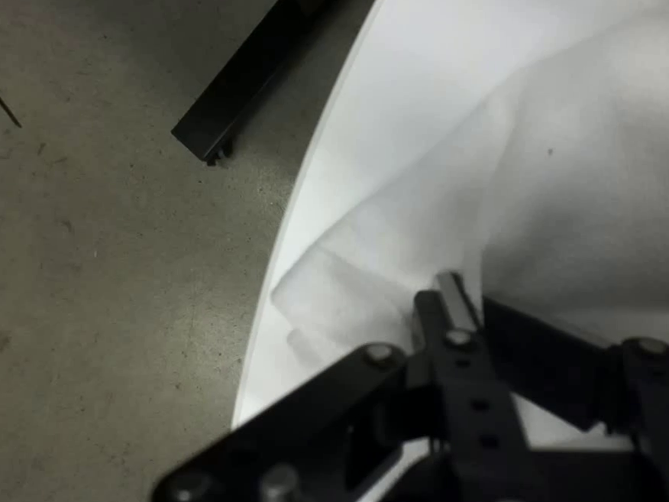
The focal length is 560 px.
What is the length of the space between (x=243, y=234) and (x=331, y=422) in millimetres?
877

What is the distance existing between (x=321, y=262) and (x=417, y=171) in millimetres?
40

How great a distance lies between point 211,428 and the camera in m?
0.994

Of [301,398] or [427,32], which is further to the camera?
[427,32]

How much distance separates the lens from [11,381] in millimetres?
1054

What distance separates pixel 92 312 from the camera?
1016 millimetres

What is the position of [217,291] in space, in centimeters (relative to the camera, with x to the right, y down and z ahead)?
(-20.1, 7.0, 97.6)

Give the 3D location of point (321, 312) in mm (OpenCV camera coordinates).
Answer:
(-4, 19, 172)

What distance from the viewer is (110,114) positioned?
0.989 meters

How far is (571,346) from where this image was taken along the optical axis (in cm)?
12.6

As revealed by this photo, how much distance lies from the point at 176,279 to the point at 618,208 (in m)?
0.911

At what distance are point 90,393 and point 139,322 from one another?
6.41 inches

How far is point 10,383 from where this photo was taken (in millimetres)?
1055

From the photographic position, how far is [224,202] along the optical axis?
3.157 ft

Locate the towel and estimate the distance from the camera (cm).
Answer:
(612,181), 14.6 cm

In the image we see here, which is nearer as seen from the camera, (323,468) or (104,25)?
(323,468)

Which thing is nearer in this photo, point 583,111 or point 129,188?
point 583,111

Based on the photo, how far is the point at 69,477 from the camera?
1.045 meters
